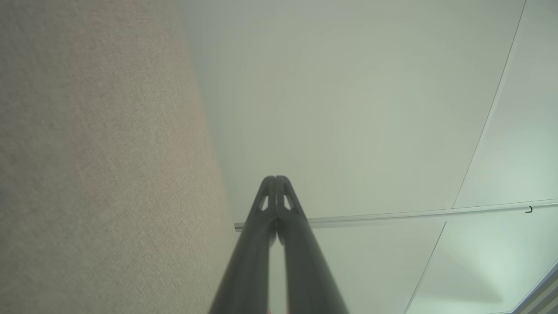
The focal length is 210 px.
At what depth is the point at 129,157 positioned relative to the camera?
7.36 inches

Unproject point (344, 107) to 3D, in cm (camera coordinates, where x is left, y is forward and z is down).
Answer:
(-22.0, 72.0, -20.1)

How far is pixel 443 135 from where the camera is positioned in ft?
2.52

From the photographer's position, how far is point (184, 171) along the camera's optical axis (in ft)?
0.94

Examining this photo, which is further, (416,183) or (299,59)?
(416,183)

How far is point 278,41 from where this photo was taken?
2.044ft

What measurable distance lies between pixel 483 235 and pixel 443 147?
0.62 m

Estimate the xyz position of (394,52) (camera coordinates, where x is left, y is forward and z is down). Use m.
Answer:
(-0.351, 0.638, -0.347)

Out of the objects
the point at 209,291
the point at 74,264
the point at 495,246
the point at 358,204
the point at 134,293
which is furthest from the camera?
the point at 495,246

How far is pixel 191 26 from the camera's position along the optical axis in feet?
1.97

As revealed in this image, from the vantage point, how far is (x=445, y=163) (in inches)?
32.65

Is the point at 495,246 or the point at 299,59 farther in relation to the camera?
the point at 495,246

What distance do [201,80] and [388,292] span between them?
146.9 centimetres

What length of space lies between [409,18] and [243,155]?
67.1 cm

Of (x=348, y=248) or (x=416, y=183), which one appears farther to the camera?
(x=348, y=248)

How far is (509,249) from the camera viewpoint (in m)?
1.01

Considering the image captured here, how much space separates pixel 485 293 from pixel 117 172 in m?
1.81

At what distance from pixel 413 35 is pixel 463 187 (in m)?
0.66

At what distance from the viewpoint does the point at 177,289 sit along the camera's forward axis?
244 millimetres

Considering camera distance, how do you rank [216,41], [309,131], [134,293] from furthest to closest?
[309,131] → [216,41] → [134,293]

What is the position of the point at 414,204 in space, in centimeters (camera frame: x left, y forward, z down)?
(-59.1, 92.7, 16.5)

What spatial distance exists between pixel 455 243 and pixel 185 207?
131.5 centimetres

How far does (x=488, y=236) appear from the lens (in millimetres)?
1030
